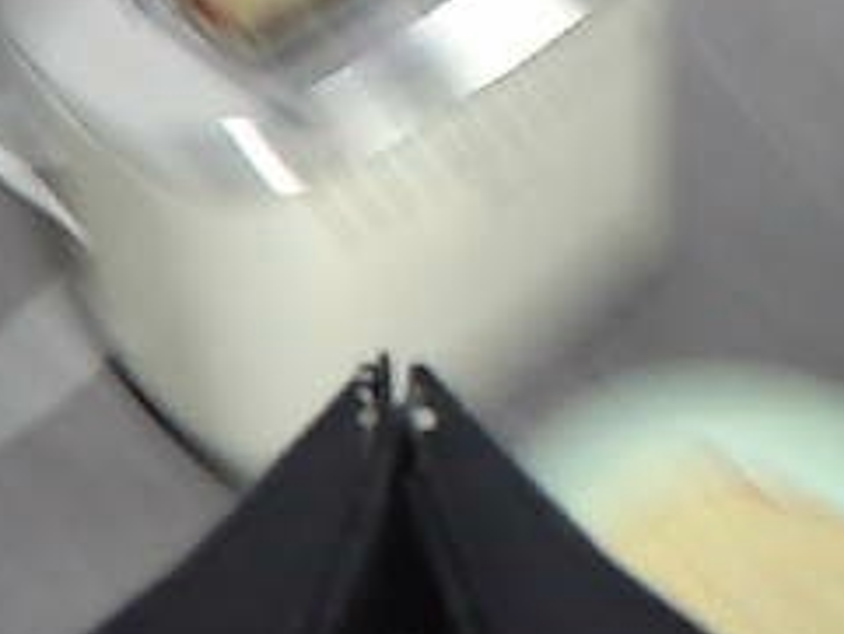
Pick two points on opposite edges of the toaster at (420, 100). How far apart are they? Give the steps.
Real size ~ 25.3 cm
Endpoints: (70, 212), (667, 22)
Size in the image = sqrt((667 - 70)**2 + (212 - 22)**2) = 627 px
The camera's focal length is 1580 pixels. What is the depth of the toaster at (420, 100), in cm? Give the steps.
Depth = focal length * real size / size in the image = 1580 * 25.3 / 627 = 63.8 cm
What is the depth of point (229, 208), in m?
0.544
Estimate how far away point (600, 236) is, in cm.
68.6
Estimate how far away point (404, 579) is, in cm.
11.6
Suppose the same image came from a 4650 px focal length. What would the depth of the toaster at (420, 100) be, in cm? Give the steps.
Depth = focal length * real size / size in the image = 4650 * 25.3 / 627 = 187.6 cm
